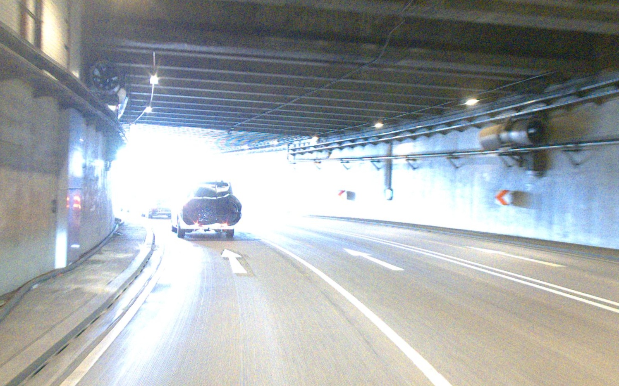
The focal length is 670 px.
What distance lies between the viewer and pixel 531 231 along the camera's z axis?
2199cm

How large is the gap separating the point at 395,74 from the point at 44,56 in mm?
13982

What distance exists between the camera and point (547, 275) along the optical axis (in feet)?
40.8

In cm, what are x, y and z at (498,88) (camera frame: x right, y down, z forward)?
(606, -320, 2148)

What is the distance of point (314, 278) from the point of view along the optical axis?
12124 millimetres

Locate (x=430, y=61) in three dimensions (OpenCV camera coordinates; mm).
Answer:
(3220, -3341, 17755)

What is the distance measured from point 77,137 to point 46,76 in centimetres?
196

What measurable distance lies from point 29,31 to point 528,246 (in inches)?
546

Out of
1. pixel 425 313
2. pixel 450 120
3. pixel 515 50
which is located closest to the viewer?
pixel 425 313

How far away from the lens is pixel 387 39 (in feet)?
58.4

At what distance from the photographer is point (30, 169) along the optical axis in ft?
32.1

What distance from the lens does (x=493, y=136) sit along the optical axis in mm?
23017

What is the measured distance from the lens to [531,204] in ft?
72.5

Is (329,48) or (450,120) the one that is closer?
(329,48)

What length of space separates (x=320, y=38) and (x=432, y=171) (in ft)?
44.7

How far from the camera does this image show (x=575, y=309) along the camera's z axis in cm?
890

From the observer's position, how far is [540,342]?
6.96 metres

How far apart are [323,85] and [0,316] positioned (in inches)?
668

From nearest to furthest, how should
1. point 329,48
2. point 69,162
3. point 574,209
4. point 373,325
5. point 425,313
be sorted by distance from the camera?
point 373,325 → point 425,313 → point 69,162 → point 329,48 → point 574,209

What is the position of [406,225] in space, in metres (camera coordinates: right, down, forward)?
(4.14, 1.33, 28.51)

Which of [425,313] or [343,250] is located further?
[343,250]

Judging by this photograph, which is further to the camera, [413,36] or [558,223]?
[558,223]

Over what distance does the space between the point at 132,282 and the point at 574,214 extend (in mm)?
13722
